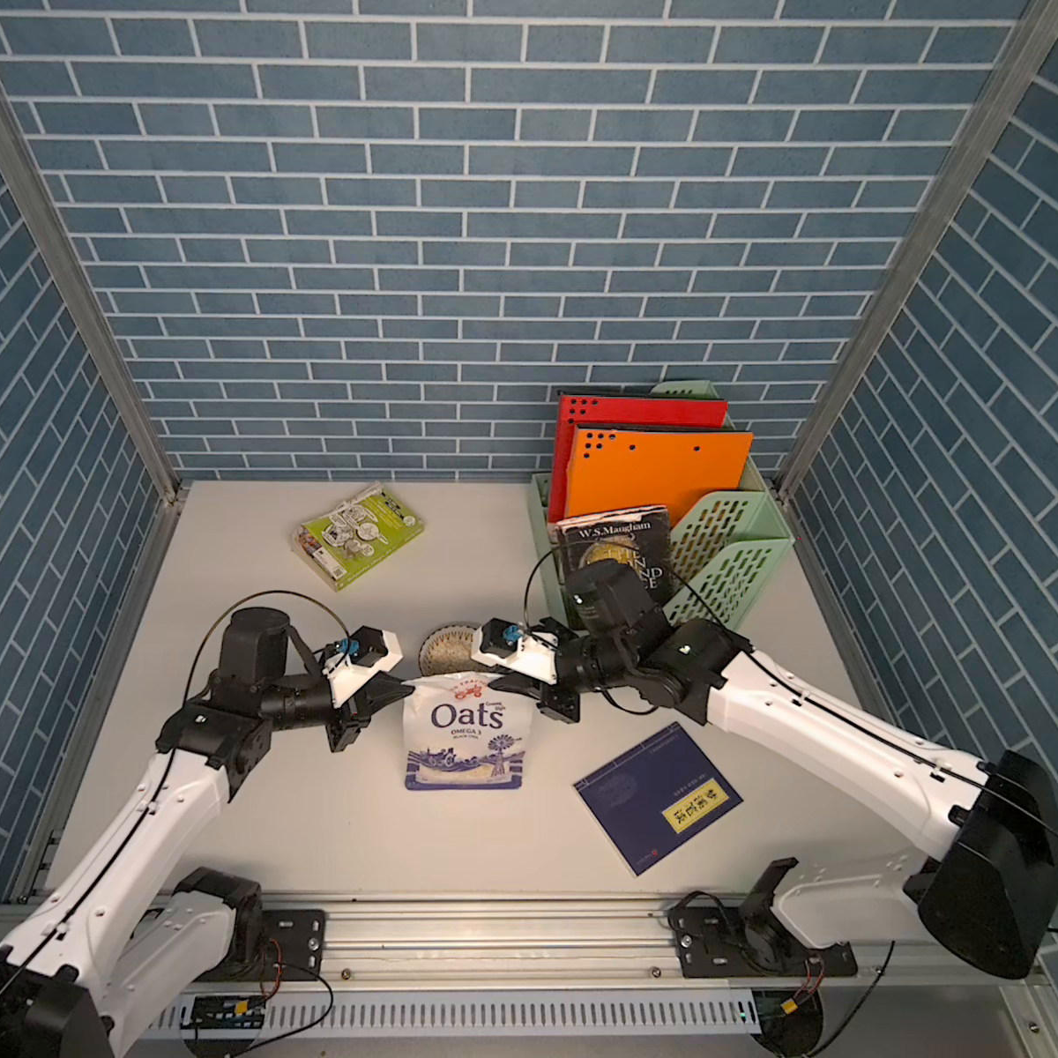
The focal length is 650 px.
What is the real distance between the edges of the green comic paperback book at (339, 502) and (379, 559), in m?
0.13
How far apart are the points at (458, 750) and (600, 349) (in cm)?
65.7
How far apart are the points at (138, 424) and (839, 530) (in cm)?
123.1
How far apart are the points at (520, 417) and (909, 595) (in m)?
0.65
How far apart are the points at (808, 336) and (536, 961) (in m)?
0.98
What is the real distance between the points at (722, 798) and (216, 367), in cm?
99.7
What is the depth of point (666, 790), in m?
0.86
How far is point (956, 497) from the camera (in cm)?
86.0
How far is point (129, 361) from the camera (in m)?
1.06
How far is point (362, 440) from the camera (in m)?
1.19
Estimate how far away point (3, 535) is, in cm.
81.2
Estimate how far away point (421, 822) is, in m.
0.85
